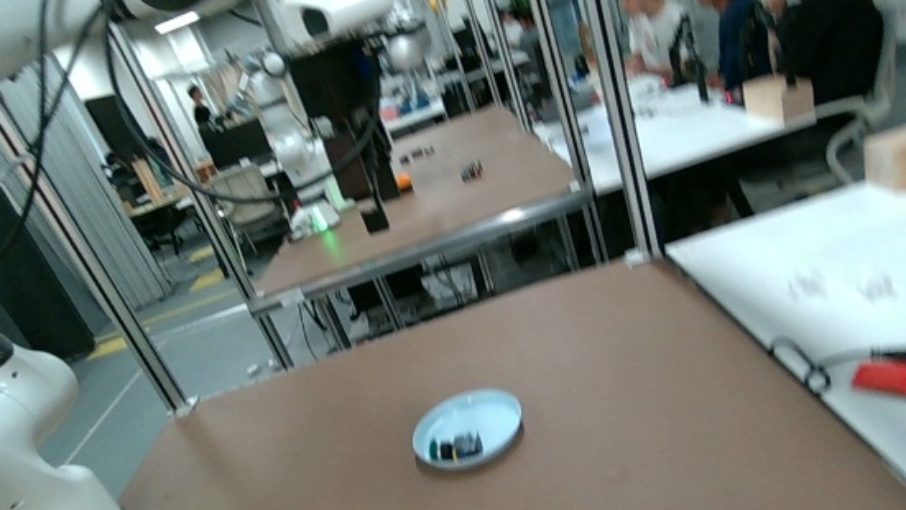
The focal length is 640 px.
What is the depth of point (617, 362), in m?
1.091
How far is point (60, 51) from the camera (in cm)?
62.5
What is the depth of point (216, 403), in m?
1.468
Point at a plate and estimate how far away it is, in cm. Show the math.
Pixel: (487, 415)
Edges: (413, 449), (522, 412)
Apparent span = sqrt((522 - 413)**2 + (449 - 412)**2) = 115 px
Actual span ~ 18.5 cm
Distance from the camera = focal length * actual span / apparent span = 640 * 18.5 / 115 = 103.0 cm
